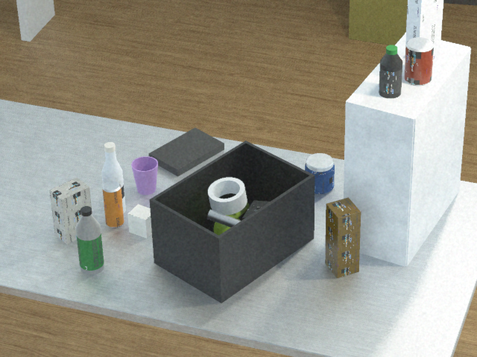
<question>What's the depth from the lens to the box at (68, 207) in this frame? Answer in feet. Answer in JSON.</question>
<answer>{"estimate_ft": 13.1}</answer>
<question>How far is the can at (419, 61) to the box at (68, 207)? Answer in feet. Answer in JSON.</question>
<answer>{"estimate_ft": 3.5}</answer>
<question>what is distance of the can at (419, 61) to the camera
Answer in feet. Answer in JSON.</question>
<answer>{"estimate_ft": 12.3}</answer>
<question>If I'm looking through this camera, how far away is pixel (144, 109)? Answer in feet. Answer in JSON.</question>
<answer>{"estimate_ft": 20.9}</answer>
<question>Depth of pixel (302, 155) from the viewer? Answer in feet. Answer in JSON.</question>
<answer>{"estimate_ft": 14.4}</answer>
